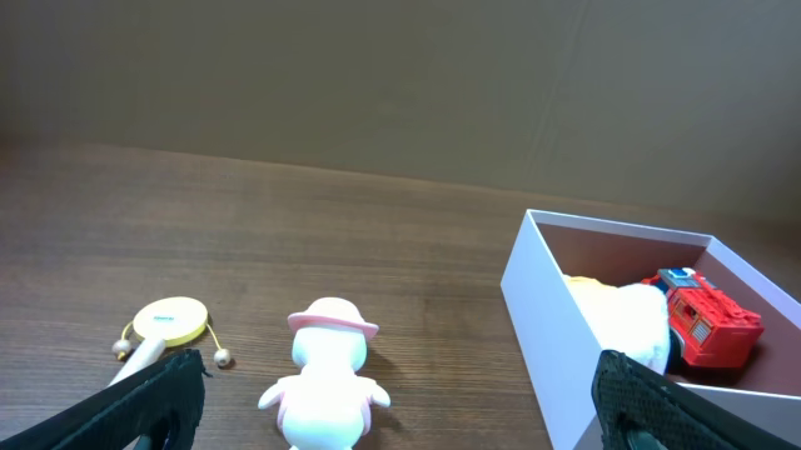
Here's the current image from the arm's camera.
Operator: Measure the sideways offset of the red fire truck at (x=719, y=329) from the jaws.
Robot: 244 mm right
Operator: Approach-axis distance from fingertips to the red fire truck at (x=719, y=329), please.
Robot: about 172 mm
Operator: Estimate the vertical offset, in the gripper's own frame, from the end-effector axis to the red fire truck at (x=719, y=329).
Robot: 135 mm down
